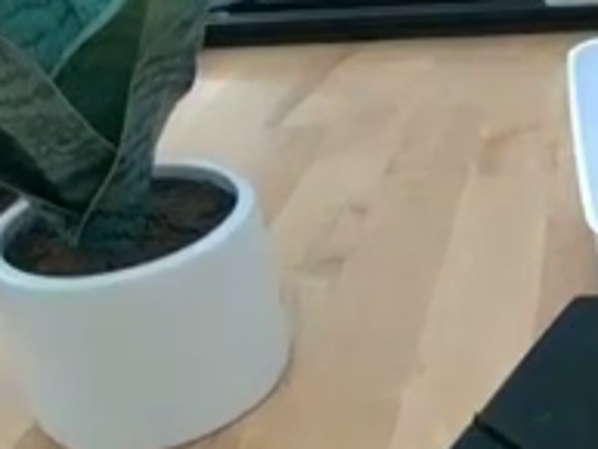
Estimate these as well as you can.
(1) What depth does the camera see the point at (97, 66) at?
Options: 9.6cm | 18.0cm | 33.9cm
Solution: 33.9cm
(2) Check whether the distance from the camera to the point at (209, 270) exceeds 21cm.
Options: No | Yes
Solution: Yes
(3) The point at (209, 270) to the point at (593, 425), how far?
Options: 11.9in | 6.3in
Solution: 11.9in
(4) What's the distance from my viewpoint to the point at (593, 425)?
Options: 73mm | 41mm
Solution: 73mm
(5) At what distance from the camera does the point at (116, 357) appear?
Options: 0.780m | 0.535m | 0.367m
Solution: 0.367m
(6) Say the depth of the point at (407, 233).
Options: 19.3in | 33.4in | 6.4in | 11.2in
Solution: 19.3in
